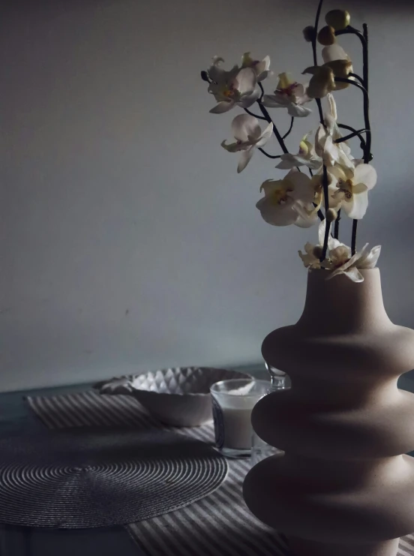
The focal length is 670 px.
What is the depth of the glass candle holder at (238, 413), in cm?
91.8
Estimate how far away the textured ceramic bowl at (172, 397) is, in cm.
108.1
